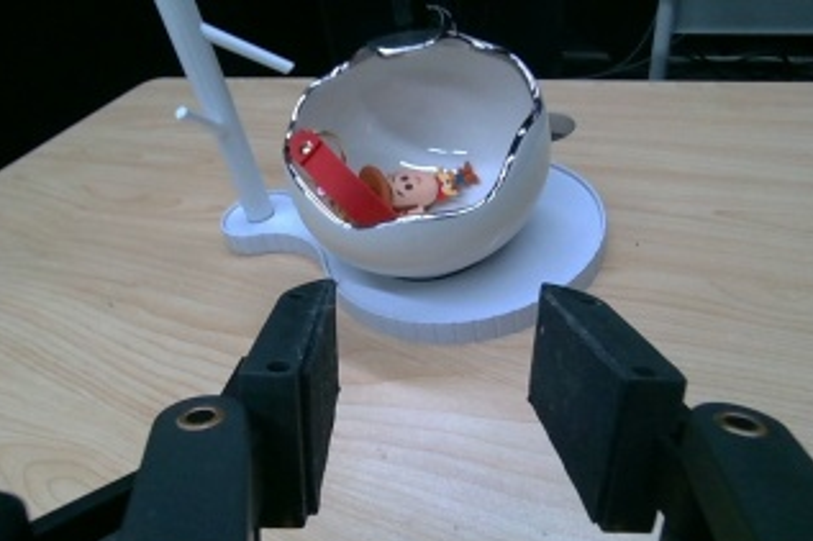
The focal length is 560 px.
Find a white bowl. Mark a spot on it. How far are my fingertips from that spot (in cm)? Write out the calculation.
Where the fingertips would meet: pixel (435, 339), depth ≈ 11.2 cm
White bowl: pixel (427, 106), depth ≈ 33.4 cm
Forward = object depth - fingertip depth = 33.4 - 11.2 = 22.2 cm
Right of the fingertips ≈ 1.3 cm
Down from the fingertips ≈ -12.7 cm
Straight-line distance = √(forward² + right² + down²) = √(22.2² + 1.3² + (-12.7)²) = 25.6 cm
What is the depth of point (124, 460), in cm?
27.5
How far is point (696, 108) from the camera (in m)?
0.406
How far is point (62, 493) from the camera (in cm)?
26.7
